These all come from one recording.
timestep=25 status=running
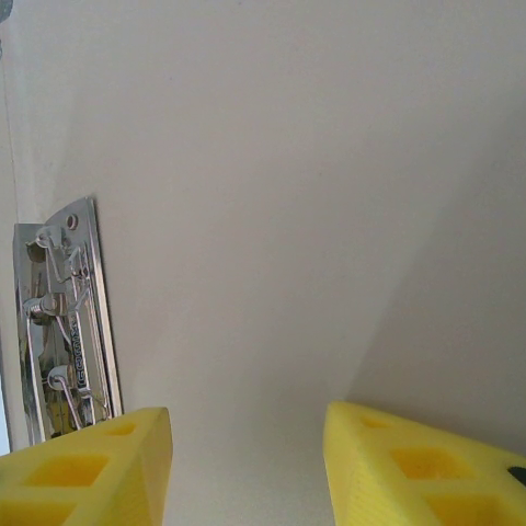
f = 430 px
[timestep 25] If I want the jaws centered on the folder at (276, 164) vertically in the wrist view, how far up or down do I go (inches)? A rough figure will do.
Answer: up: 2
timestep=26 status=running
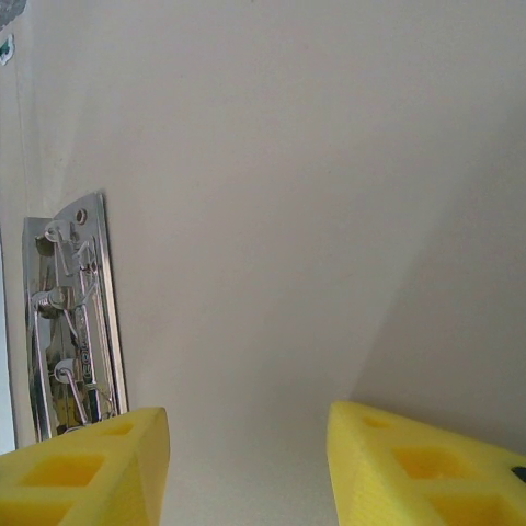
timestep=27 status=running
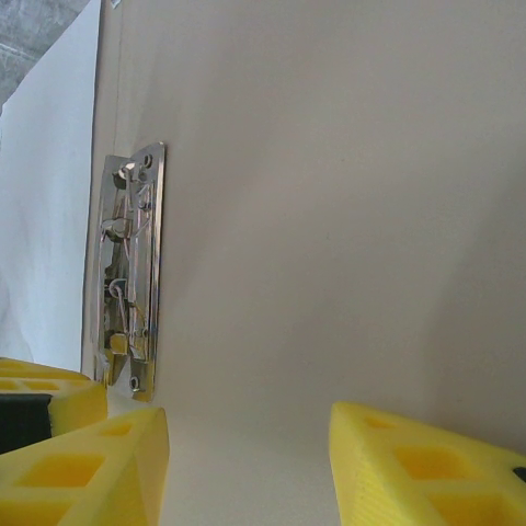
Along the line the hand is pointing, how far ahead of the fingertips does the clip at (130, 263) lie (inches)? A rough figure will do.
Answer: 4
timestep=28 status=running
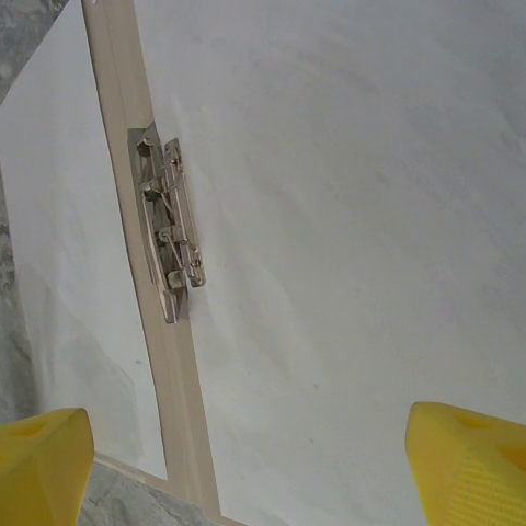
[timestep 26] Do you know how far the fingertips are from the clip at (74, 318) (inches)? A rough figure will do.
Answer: 3
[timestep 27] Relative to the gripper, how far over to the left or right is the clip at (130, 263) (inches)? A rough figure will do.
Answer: left: 2
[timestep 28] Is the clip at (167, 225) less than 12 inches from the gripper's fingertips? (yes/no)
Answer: yes
